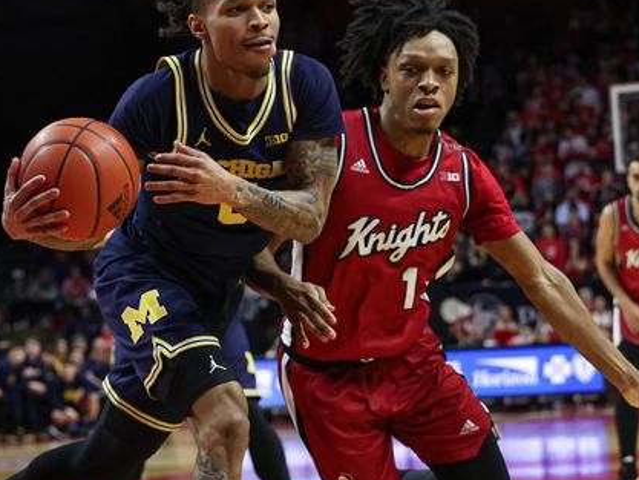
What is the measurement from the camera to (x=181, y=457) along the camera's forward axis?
15.1 meters

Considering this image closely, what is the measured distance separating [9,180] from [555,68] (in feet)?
80.1

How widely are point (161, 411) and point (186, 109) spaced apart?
848 millimetres

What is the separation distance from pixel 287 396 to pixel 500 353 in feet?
48.2

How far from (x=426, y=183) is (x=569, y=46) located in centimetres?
2433

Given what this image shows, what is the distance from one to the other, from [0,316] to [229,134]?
19521 millimetres

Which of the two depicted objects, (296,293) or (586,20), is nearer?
(296,293)

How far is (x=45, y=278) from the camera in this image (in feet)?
82.4

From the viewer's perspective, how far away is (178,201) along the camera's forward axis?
14.1ft

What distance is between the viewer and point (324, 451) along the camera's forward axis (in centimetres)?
474

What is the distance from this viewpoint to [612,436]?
14.3 meters

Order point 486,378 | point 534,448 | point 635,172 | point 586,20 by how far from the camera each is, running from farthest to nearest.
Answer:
point 586,20 > point 486,378 > point 534,448 > point 635,172

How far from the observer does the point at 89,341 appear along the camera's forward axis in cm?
2238

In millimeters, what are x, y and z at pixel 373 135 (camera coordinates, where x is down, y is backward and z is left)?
(-315, -4858, -162)

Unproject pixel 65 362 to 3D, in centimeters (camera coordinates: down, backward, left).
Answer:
(160, -2082, 333)

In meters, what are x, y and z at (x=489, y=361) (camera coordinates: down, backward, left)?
(1.47, -19.41, -2.06)

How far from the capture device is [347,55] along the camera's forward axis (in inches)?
199

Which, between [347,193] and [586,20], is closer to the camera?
[347,193]

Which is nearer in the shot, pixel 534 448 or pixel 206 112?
pixel 206 112

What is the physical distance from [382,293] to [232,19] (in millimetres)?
962

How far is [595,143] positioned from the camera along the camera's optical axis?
25.5 meters

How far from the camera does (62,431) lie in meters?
20.1

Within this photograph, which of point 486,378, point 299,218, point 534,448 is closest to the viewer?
point 299,218
